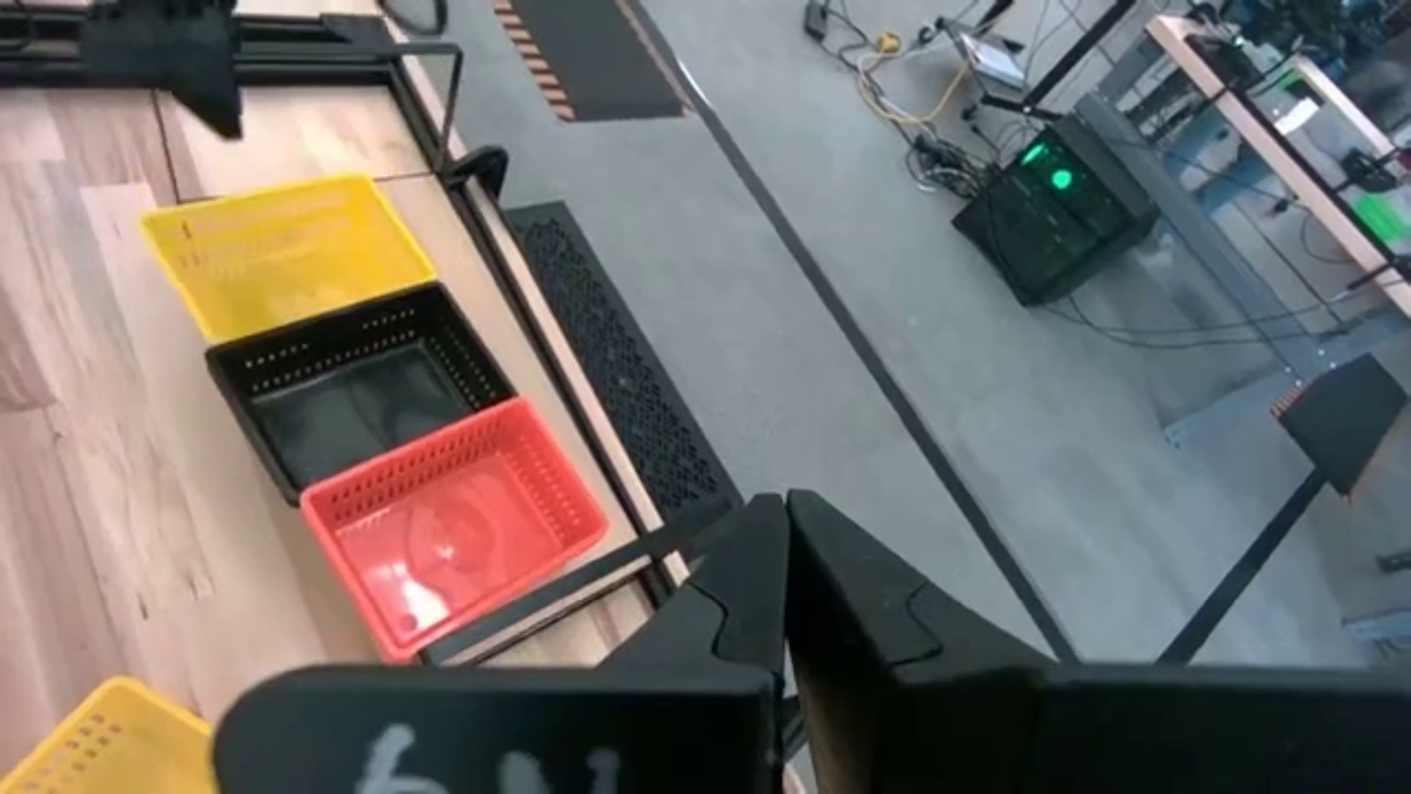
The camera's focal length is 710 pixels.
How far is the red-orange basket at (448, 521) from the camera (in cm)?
44.9
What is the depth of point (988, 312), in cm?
255.3
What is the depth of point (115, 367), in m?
0.498
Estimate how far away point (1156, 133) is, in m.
2.496
